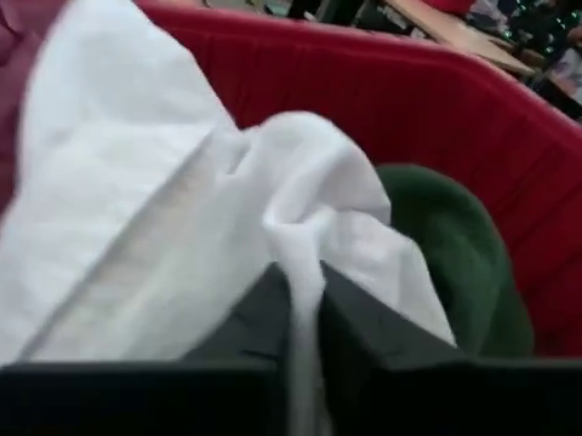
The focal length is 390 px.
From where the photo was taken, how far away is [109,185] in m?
0.122

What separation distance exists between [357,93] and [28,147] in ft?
0.811

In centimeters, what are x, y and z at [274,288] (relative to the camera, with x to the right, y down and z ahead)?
(-0.4, 1.5, 8.5)

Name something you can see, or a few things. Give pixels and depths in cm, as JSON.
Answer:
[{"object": "white garment", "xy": [170, 230], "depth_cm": 11.8}]

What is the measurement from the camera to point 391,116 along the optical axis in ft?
1.152

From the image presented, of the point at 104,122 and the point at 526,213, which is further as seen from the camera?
the point at 526,213

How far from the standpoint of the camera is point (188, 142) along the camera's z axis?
131mm

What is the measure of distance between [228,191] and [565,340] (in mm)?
300

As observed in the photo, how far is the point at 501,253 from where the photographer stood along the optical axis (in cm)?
23.1

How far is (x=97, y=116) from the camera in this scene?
13.9 cm

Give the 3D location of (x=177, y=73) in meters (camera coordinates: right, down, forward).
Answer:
(-0.045, -0.057, 0.151)

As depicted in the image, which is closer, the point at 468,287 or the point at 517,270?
the point at 468,287

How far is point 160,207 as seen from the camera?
11.9cm

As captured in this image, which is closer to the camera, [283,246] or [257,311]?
[257,311]

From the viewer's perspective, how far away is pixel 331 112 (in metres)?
0.316

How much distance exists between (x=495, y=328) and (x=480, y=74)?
22.4 cm

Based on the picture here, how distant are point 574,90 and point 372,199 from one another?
16.580ft

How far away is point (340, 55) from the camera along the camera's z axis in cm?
28.7
